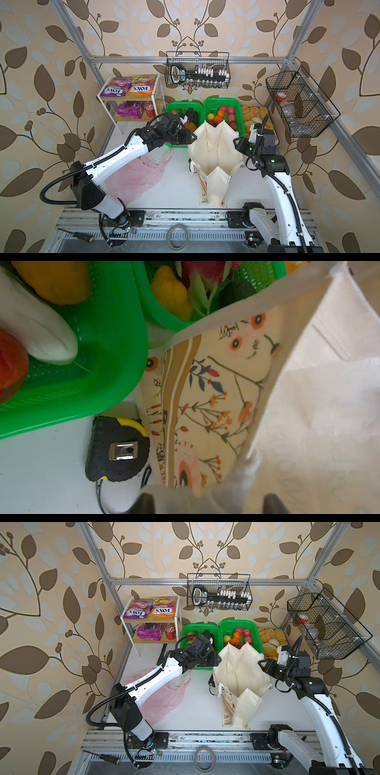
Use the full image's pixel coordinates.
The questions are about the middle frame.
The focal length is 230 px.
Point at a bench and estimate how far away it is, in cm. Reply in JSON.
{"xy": [23, 510], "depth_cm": 24.3}
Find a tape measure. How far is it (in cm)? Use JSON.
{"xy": [118, 452], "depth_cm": 27.0}
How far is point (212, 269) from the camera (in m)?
0.312
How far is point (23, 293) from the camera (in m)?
0.225
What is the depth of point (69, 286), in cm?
23.9
